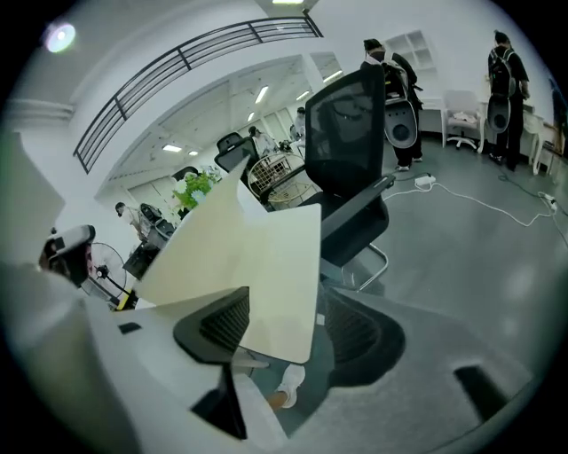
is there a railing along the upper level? yes, a dark one
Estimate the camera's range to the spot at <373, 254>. about 79.3 cm
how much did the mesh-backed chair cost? i can't tell the chair's price from a photo.
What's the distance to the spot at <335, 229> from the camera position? about 27.9 cm
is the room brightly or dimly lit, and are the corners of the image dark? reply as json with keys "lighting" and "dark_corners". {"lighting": "bright", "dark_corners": true}
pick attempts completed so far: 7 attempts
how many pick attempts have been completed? 7 attempts
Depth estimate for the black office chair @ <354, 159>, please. about 41.0 cm
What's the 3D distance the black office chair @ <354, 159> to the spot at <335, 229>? about 29.9 cm
